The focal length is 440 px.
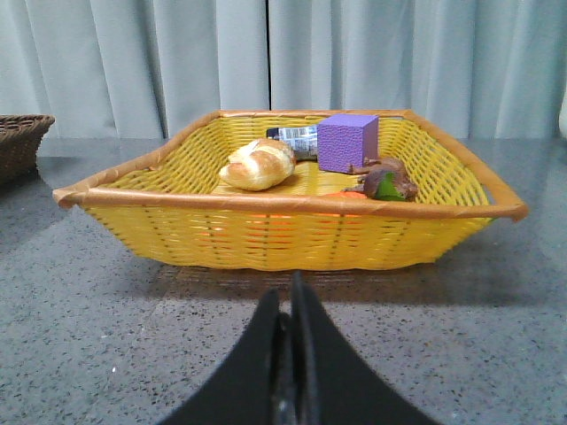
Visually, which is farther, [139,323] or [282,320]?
[139,323]

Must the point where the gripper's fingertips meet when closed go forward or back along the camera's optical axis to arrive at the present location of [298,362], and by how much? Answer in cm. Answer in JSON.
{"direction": "back", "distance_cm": 2.7}

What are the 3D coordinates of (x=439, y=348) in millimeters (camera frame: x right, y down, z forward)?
(92, 84, 253)

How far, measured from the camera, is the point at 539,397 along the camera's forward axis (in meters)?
0.219

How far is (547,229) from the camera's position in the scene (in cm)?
40.0

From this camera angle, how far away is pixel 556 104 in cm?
70.7

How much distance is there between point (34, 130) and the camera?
0.559 metres

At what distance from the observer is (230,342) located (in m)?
0.263

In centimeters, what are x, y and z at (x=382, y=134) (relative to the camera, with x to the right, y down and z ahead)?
(14.0, -9.4, 60.2)

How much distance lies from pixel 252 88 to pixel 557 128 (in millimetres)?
507

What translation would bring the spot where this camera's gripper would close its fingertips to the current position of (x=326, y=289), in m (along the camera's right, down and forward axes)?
(0.030, 0.030, 0.195)

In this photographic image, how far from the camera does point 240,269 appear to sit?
340 millimetres

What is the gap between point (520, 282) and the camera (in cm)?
31.7

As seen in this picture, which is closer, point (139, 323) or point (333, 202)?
point (333, 202)

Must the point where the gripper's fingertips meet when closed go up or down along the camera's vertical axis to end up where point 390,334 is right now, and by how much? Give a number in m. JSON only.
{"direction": "down", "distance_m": 0.048}

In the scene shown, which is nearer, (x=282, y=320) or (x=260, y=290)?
(x=282, y=320)

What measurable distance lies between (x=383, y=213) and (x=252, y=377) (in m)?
0.188

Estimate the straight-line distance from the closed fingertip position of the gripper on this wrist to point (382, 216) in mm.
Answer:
150

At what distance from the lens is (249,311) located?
11.47 inches

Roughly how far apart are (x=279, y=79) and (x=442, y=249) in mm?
523

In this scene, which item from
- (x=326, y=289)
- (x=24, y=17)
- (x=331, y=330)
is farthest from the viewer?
(x=24, y=17)

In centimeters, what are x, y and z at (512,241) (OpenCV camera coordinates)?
(19.9, 3.4, 37.8)

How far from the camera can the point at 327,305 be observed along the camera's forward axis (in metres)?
0.293

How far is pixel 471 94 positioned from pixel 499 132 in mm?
79

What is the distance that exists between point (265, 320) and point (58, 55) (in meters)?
0.804

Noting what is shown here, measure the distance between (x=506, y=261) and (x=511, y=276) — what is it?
0.023 m

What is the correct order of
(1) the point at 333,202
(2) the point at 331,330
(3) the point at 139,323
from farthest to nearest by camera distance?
(3) the point at 139,323
(1) the point at 333,202
(2) the point at 331,330
